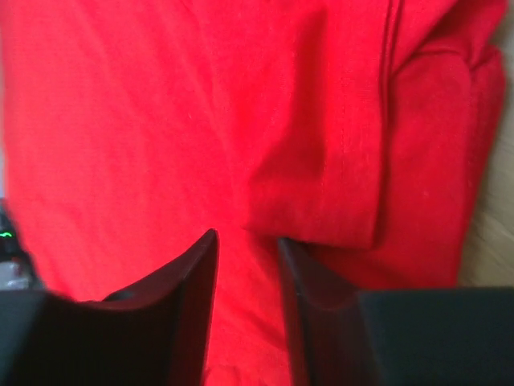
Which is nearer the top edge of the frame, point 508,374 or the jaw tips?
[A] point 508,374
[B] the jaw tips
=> B
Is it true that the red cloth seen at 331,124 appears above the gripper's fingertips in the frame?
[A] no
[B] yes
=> B
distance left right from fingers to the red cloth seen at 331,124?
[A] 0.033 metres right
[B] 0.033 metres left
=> A
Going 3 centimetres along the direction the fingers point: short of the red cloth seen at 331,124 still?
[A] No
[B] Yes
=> A
